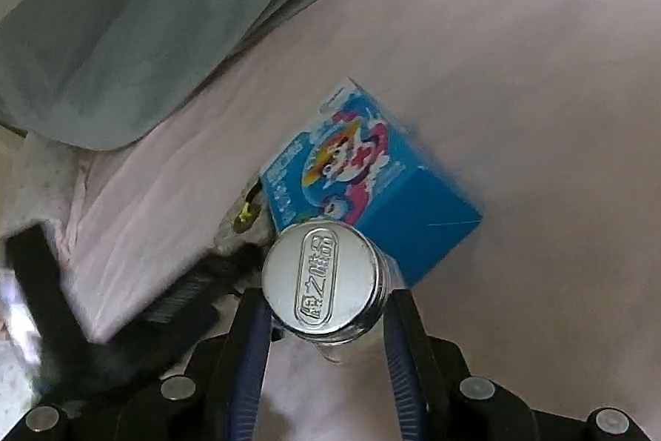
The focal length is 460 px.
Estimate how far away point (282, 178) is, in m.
0.260
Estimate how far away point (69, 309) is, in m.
0.169
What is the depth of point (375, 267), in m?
0.114
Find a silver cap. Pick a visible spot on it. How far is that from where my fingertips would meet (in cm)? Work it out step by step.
Where the fingertips would meet: pixel (331, 310), depth: about 12.9 cm
Silver cap: pixel (321, 278), depth: about 11.5 cm
Forward = object depth - fingertip depth = 11.5 - 12.9 = -1.4 cm
Right of the fingertips: about -0.3 cm
Down from the fingertips: about -1.3 cm
Straight-line distance = sqrt(forward^2 + right^2 + down^2) = sqrt((-1.4)^2 + (-0.3)^2 + (-1.3)^2) = 1.9 cm
